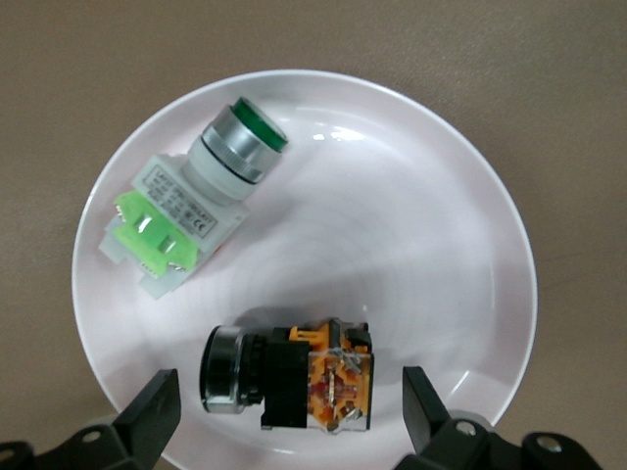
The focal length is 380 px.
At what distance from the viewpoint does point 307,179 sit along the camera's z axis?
0.155 m

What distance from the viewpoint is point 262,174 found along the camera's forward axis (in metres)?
0.139

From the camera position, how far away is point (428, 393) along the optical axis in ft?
0.413

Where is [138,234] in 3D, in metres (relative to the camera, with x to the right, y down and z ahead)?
(-0.064, -0.001, 0.137)

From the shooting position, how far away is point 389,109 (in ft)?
0.446

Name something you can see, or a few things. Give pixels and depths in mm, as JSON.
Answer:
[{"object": "orange switch", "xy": [289, 377], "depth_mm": 147}]

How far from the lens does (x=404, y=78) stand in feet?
0.478

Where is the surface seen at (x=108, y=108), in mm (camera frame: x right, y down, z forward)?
(-87, -54, 159)

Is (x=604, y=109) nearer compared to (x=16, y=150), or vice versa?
(x=604, y=109)

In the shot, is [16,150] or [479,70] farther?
[16,150]

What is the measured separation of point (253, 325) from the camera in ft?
0.569

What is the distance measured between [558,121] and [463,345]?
3.82 inches

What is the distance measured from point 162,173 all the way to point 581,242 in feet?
0.542

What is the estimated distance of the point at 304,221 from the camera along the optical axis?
0.160 metres

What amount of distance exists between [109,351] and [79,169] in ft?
0.267

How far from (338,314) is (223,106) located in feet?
0.322

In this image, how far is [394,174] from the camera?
15.0 centimetres
